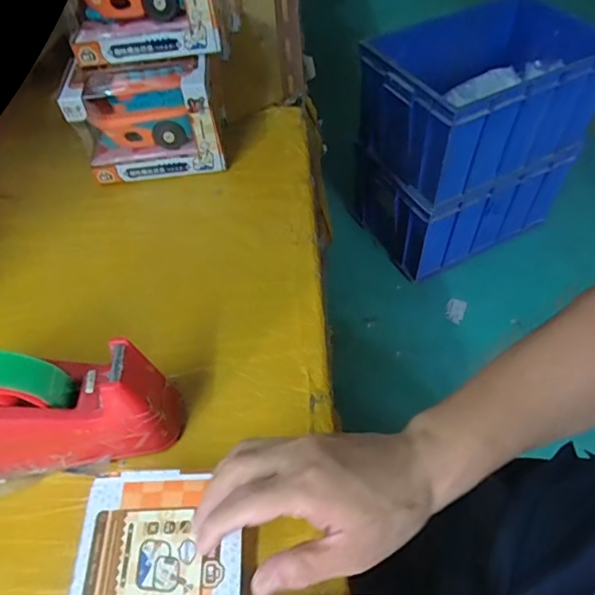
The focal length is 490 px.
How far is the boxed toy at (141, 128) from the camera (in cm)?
60.1
